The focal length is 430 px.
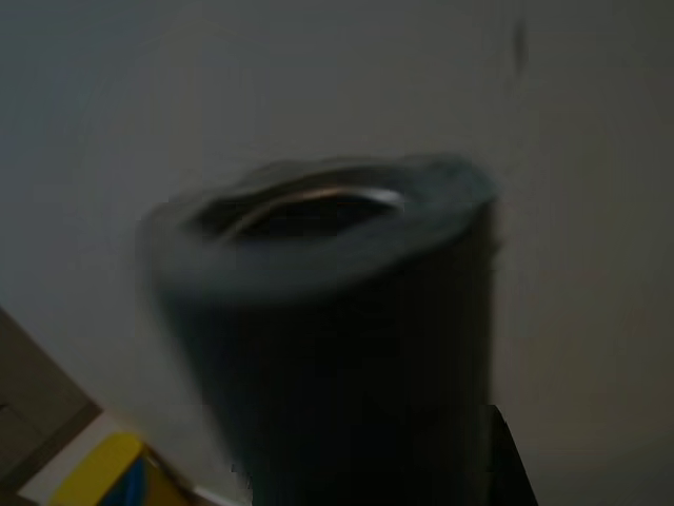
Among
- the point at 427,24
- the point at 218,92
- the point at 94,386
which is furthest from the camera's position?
the point at 94,386

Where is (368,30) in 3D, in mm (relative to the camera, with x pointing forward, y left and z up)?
(198, -15, 101)

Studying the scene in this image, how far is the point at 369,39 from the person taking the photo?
7.87 inches

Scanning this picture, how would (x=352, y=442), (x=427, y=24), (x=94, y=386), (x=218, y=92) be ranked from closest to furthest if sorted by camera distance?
(x=352, y=442)
(x=427, y=24)
(x=218, y=92)
(x=94, y=386)

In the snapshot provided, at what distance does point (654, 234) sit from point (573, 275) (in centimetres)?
4.1

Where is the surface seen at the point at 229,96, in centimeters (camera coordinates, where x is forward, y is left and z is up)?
(26.3, 6.6, 9.2)

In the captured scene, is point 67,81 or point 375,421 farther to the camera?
point 67,81

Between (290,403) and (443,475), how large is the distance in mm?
46

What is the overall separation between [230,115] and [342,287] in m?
0.184

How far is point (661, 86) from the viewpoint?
0.156m

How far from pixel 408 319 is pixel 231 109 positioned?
0.622ft

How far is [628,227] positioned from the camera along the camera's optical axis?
0.189m

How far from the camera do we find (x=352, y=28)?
0.201 metres

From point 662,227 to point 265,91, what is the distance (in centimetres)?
20.9

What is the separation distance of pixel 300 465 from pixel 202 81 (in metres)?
0.248

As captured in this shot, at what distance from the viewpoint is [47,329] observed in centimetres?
86.2

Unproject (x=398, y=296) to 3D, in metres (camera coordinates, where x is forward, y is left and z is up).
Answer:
(0.148, -0.022, -0.018)

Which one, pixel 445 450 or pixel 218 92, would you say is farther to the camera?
pixel 218 92

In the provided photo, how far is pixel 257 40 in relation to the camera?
230 millimetres

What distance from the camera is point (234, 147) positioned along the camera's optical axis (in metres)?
0.285

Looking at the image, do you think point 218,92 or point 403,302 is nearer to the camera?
point 403,302

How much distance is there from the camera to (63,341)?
2.804 ft

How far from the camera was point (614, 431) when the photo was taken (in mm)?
263
